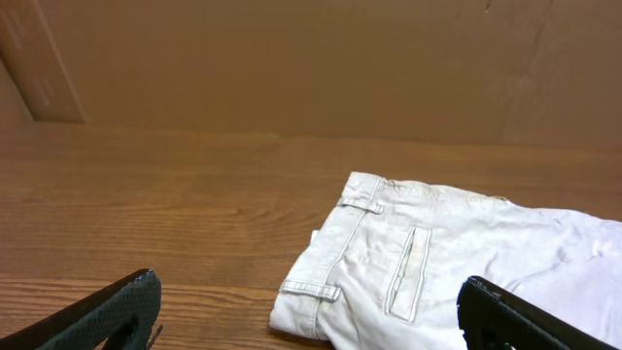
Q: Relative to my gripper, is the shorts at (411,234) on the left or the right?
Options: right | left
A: right
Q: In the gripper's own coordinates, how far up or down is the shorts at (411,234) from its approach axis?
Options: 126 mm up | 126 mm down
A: 126 mm down
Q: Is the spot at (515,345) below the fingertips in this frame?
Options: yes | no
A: yes
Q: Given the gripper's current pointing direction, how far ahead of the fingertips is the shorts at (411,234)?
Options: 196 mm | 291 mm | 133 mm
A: 196 mm
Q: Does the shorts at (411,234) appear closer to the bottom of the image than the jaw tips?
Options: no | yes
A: no
